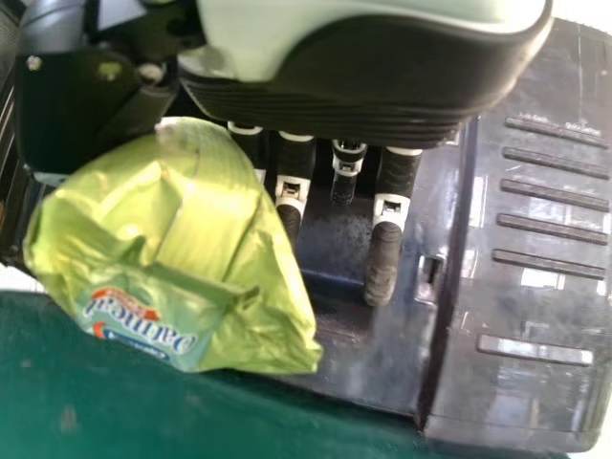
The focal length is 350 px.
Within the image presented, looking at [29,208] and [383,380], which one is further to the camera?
[29,208]

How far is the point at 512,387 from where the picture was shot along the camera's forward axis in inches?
5.41

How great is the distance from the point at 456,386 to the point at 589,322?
0.246 ft

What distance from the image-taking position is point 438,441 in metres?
0.139

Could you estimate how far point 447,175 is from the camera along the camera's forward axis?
0.632 ft

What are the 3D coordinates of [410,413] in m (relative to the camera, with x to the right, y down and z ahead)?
(0.049, 0.112, 0.165)

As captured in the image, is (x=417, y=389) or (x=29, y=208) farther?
(x=29, y=208)

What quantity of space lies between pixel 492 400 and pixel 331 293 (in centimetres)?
10.3

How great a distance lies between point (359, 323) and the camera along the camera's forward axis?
0.605 ft

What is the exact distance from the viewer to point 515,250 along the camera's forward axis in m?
0.153

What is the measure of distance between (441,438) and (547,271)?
0.096 metres

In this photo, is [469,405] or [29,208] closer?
[469,405]

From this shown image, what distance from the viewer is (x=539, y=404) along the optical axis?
5.16 inches

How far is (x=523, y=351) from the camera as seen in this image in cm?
14.1

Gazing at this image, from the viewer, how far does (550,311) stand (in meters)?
0.142

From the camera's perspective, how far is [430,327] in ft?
0.572

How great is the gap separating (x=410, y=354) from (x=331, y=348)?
44 millimetres

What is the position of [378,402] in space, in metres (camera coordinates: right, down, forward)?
(0.032, 0.107, 0.171)

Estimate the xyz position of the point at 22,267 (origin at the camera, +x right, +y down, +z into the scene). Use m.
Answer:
(-0.261, 0.053, 0.234)

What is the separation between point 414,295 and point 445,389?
0.175ft

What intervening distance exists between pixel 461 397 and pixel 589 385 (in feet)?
0.228
